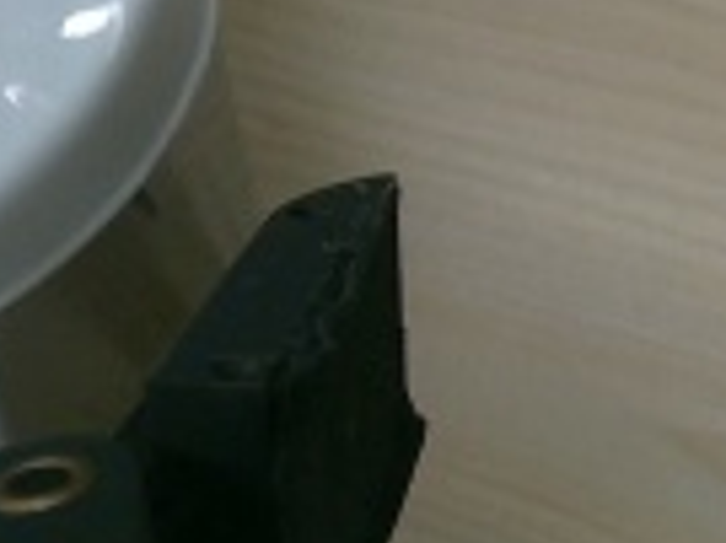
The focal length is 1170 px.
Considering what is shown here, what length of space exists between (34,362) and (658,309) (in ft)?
0.416

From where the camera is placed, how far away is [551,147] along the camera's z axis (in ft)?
0.844

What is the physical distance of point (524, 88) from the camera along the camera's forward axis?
0.265 metres

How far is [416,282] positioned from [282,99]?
5.9 cm

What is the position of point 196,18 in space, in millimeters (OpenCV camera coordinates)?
(-17, -28, 131)

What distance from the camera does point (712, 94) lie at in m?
0.255

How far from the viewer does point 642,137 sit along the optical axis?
254mm

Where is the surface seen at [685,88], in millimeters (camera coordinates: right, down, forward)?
(73, -42, 257)

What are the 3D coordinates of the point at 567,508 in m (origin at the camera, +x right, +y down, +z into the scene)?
(0.039, 0.045, 0.222)

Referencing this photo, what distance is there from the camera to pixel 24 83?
0.125 m

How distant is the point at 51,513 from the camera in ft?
0.227

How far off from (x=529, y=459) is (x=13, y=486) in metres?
0.163

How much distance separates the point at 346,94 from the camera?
275mm

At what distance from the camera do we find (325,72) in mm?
279

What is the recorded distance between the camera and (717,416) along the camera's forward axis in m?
0.224
